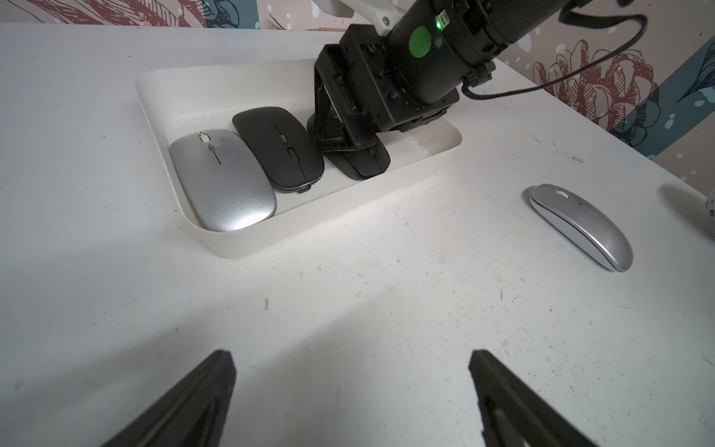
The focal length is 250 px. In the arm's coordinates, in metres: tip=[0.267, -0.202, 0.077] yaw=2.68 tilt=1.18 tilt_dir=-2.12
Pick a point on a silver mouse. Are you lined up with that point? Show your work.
Silver mouse: pixel (572, 215)
Where the gripper would land if it went straight down: (328, 390)
Error right in the picture ≈ 0.250 m
Error up in the picture ≈ 0.152 m
Picture right, in the arm's axes = (cos(yaw), sin(yaw)) = (cos(2.68), sin(2.68)) = (-0.895, 0.445)
Picture up, in the arm's axes = (-sin(yaw), cos(yaw)) = (-0.445, -0.895)
Move = error right · picture right + error up · picture up = 0.250 · (-0.895, 0.445) + 0.152 · (-0.445, -0.895) = (-0.291, -0.025) m
Target = tip + move = (0.267, -0.202) + (-0.291, -0.025) = (-0.024, -0.227) m
Length of the move = √((-0.291)² + (-0.025)²) = 0.292 m
Lined up (within 0.02 m)? 0.292 ≥ 0.02, so no
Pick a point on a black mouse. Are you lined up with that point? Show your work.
Black mouse: pixel (274, 134)
Where the gripper would land if it went straight down: (328, 390)
Error right in the picture ≈ -0.066 m
Error up in the picture ≈ 0.182 m
Picture right, in the arm's axes = (cos(yaw), sin(yaw)) = (cos(2.68), sin(2.68)) = (-0.895, 0.445)
Picture up, in the arm's axes = (-sin(yaw), cos(yaw)) = (-0.445, -0.895)
Move = error right · picture right + error up · picture up = -0.066 · (-0.895, 0.445) + 0.182 · (-0.445, -0.895) = (-0.022, -0.192) m
Target = tip + move = (0.267, -0.202) + (-0.022, -0.192) = (0.245, -0.394) m
Length of the move = √((-0.022)² + (-0.192)²) = 0.193 m
Lined up (within 0.02 m)? 0.193 ≥ 0.02, so no
